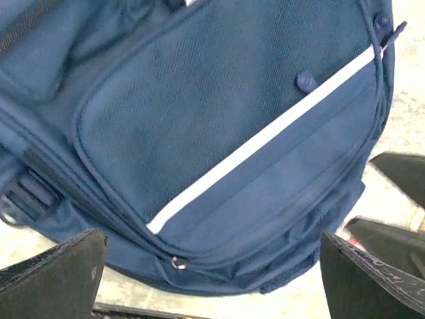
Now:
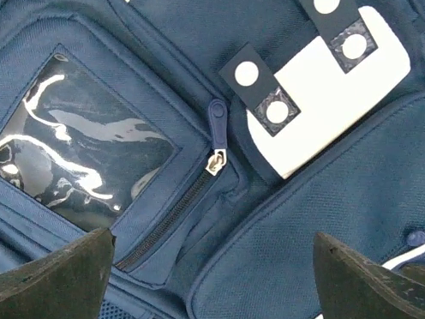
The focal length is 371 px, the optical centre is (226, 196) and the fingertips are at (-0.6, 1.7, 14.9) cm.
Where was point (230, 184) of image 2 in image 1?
out of view
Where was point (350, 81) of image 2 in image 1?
out of view
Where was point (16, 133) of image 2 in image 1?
out of view
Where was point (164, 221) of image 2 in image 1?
[43, 2]
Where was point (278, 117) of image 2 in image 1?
out of view
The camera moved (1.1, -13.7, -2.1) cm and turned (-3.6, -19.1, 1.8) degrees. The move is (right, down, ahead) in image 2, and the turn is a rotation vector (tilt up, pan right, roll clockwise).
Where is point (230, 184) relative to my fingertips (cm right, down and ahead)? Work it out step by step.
Same point in image 1: out of view, so can't triangulate
Estimated depth ≈ 24.7 cm
Right of the camera = (x - centre x) · depth / focal length = (230 - 226) · 24.7 / 371 = 0.3 cm
Down from the camera = (y - centre y) · depth / focal length = (184 - 196) · 24.7 / 371 = -0.8 cm
Offset = (right, down, depth) - fingertips = (0.3, -0.8, 24.7) - (-0.6, 1.7, 14.9) = (0.9, -2.5, 9.8) cm
Between the fingers? no
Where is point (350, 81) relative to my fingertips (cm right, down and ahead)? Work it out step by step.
Same point in image 1: out of view, so can't triangulate
Estimated depth ≈ 23.1 cm
Right of the camera = (x - centre x) · depth / focal length = (350 - 226) · 23.1 / 371 = 7.7 cm
Down from the camera = (y - centre y) · depth / focal length = (81 - 196) · 23.1 / 371 = -7.2 cm
Offset = (right, down, depth) - fingertips = (7.7, -7.2, 23.1) - (-0.6, 1.7, 14.9) = (8.3, -8.9, 8.2) cm
Between the fingers? no
